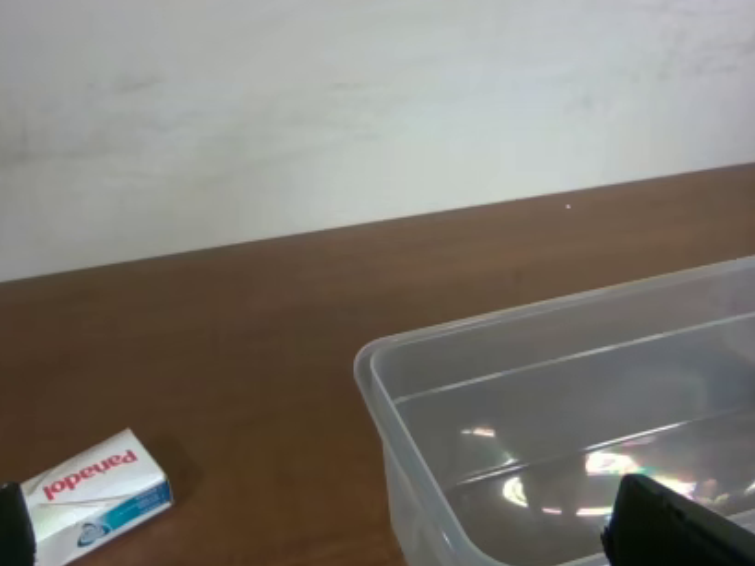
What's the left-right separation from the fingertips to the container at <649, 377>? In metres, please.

0.170m to the right

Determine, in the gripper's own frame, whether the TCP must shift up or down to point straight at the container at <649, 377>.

down

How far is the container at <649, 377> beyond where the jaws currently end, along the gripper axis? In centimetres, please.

19.2cm

